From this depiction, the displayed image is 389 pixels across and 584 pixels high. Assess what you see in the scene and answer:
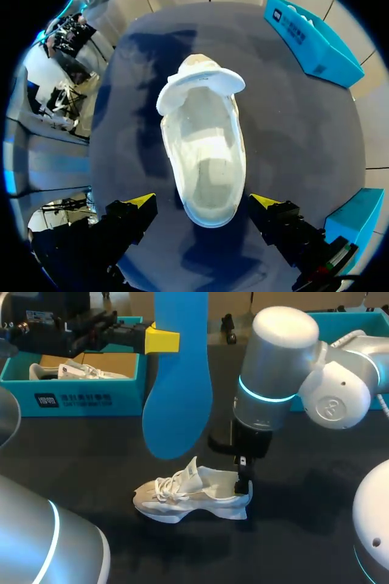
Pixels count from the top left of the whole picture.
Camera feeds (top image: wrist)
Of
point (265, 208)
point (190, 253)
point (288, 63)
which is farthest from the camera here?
point (288, 63)

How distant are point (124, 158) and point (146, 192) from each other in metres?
0.092

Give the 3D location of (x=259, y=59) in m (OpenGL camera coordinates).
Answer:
(0.147, 0.233, -0.246)

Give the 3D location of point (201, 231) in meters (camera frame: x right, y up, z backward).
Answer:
(-0.002, -0.162, -0.217)

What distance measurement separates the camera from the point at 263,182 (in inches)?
8.54

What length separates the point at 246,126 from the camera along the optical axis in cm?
23.1

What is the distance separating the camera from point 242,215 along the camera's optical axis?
8.41 inches

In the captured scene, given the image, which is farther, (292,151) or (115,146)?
(115,146)

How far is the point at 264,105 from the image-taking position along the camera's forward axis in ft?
0.761

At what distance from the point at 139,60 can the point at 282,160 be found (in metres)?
0.453

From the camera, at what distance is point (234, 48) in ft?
0.836

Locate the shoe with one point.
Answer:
(206, 146)

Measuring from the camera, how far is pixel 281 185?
0.697 feet

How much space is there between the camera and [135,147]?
24.6cm

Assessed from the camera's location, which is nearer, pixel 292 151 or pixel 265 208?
pixel 265 208

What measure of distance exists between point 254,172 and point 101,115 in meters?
0.407

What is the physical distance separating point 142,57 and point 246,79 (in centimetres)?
30.3

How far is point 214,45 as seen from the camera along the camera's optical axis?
261mm
